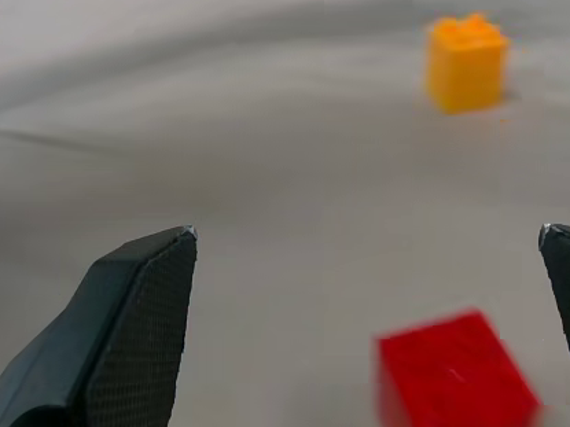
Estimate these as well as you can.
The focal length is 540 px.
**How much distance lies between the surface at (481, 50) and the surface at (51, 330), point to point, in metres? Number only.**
0.251

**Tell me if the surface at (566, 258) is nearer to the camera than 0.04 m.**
nope

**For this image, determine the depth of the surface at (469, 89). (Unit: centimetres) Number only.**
27.5

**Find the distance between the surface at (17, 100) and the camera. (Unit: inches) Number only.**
13.2

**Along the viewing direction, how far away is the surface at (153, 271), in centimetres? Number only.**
8.1

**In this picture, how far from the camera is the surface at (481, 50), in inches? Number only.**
10.3

